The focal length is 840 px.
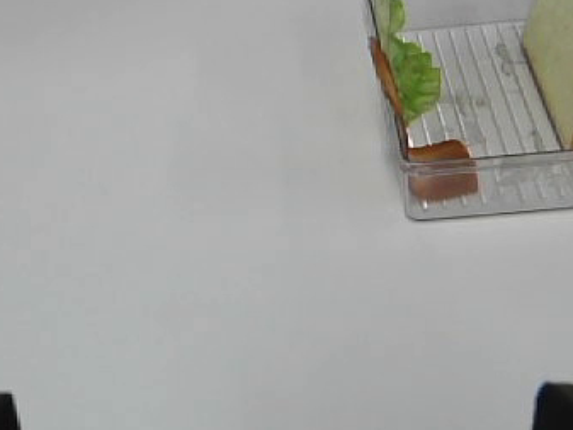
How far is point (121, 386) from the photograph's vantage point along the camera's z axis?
1.340ft

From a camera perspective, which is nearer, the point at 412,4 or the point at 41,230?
the point at 41,230

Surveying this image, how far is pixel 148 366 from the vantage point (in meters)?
0.416

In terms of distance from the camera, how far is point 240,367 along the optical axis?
41.3 cm

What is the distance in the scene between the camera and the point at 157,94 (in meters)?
0.554

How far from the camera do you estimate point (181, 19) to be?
0.607m

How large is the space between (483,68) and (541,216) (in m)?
0.130

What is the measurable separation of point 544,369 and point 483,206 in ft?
0.328

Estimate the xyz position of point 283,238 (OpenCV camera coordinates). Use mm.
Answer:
(-2, 13, 467)

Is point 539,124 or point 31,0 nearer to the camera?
point 539,124

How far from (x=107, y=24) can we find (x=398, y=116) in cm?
25.7

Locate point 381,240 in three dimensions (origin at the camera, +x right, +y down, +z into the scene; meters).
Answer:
(0.053, 0.014, 0.463)

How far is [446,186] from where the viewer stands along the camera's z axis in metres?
0.454

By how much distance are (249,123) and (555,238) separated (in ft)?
0.648

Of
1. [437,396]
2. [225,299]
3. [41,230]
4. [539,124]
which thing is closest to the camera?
[437,396]

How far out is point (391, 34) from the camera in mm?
479

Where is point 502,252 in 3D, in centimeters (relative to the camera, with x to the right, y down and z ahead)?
(11.6, 2.0, 45.4)

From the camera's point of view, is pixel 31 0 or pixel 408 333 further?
pixel 31 0

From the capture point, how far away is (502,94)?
0.538m

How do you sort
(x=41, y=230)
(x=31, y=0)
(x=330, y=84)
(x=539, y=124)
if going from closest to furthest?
(x=41, y=230) → (x=539, y=124) → (x=330, y=84) → (x=31, y=0)

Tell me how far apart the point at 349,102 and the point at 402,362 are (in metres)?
0.195

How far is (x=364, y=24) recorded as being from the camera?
0.594 m

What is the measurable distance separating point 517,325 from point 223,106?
0.235 meters
